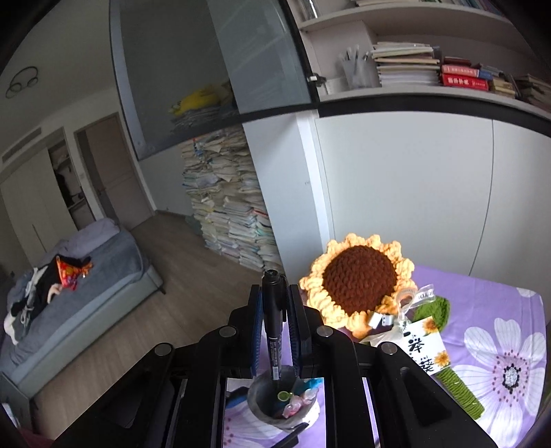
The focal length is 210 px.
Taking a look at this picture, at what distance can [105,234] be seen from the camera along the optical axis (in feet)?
4.794

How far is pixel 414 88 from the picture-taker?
13.56 inches

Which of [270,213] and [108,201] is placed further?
[108,201]

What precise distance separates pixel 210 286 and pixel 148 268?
44.4 centimetres

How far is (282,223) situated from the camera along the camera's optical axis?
82.7 cm

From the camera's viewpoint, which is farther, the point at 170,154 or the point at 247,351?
the point at 170,154

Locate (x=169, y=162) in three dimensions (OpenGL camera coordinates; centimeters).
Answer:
(-121.6, 85.3, -216.4)

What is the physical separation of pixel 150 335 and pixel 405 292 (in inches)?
52.05

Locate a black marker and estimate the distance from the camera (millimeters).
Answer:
(274, 321), 115 millimeters

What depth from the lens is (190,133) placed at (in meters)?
0.331

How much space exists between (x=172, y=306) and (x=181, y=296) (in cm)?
10.0

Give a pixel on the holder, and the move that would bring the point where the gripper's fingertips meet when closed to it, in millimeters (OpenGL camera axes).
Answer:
(262,396), offset (-14, -137, -51)

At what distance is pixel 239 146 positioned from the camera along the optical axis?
2.890 feet

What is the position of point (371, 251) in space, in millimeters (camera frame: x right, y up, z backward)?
(170, -28, -345)

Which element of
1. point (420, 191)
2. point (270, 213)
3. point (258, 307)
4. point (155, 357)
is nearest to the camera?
point (155, 357)

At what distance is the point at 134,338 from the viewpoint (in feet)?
3.321

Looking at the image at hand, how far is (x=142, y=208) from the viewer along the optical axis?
3.255 m

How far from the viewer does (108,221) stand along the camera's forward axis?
63.39 inches

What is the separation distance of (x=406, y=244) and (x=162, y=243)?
90.89 inches
